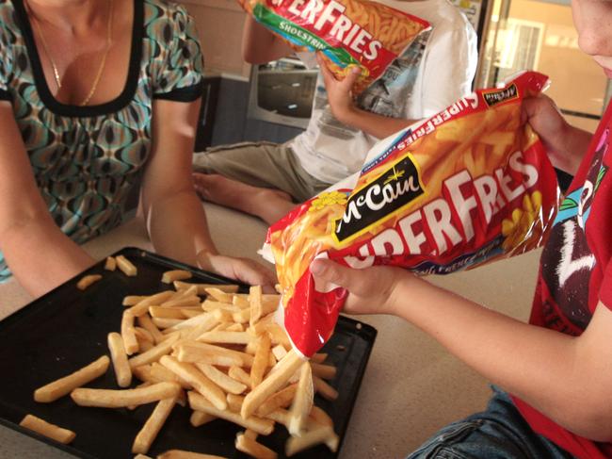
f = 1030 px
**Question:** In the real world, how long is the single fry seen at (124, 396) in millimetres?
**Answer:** It's about 98 mm long.

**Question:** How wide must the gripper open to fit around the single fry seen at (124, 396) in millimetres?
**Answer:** I'd estimate 15 mm.

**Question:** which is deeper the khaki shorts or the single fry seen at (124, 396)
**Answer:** The khaki shorts is further away.

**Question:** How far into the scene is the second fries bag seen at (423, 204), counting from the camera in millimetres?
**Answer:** The depth is 933 mm.

